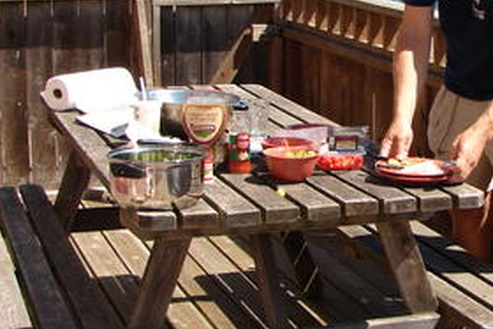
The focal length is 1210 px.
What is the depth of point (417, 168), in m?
3.217
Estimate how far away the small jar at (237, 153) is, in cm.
328.3
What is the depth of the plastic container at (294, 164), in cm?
317.4
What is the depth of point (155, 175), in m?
2.832
